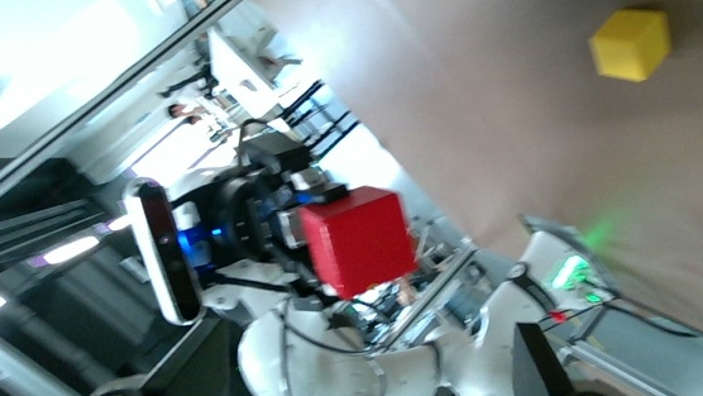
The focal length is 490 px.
<question>Can you tell me the distance from the gripper's fingers to the red block at pixel (360, 248)? Answer in centimetres.</question>
<answer>15.9 centimeters</answer>
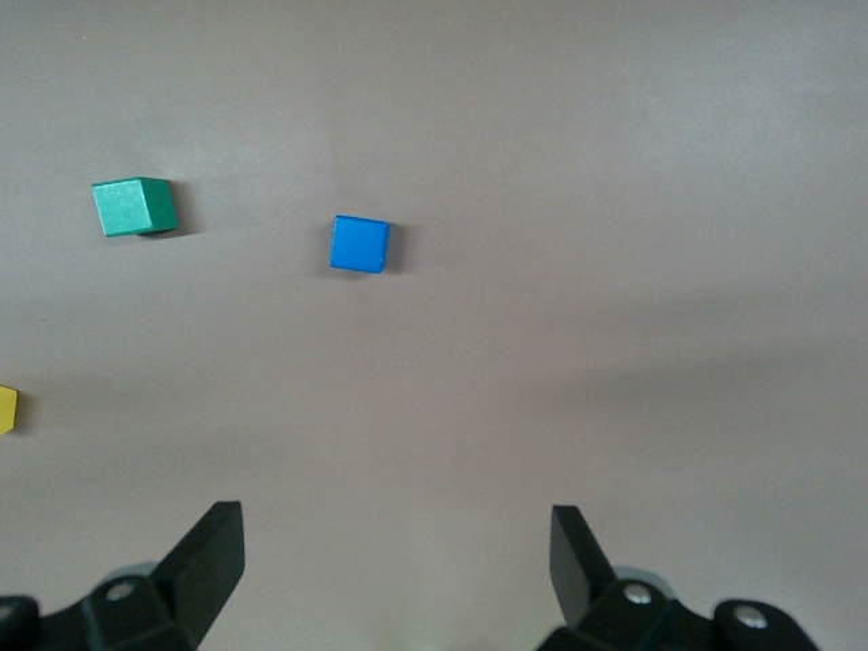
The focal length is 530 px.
<question>Can you tell me the distance from the gripper's fingers to the blue block at pixel (360, 240)? Answer in centimetres.</question>
<answer>36.8 centimeters</answer>
